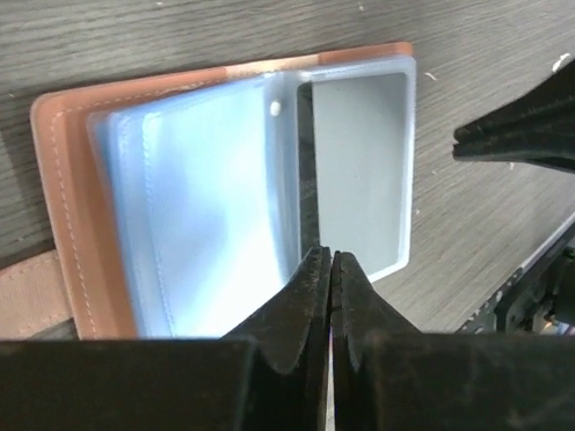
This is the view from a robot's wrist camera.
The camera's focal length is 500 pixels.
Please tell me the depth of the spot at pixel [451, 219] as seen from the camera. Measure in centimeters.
28.8 centimeters.

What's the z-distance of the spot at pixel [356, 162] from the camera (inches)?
7.7 inches.

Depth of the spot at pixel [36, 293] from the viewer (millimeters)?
142 millimeters.

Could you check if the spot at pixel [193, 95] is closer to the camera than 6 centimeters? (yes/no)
No.

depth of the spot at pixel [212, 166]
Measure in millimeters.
158 millimeters.

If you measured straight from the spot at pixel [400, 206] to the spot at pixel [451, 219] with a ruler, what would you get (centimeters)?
8.0 centimeters.

